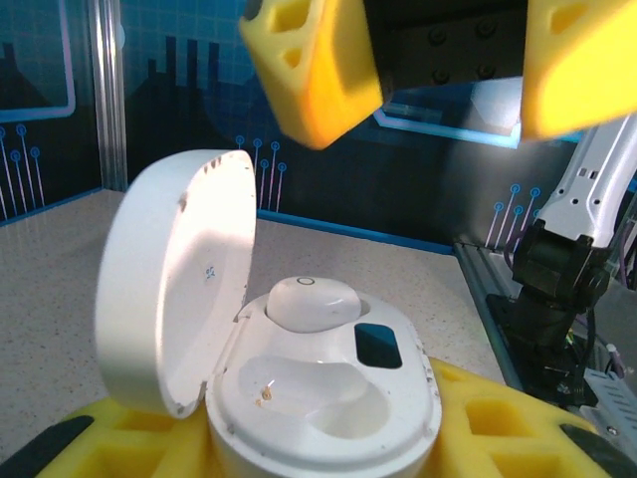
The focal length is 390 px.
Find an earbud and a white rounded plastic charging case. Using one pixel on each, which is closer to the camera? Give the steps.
Earbud: at (304, 304), depth ~ 8.1 cm
White rounded plastic charging case: at (297, 407), depth ~ 6.0 cm
Depths: 6.0 < 8.1
Answer: white rounded plastic charging case
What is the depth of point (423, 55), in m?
0.142
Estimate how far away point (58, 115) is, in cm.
68.1
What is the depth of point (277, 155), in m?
0.772
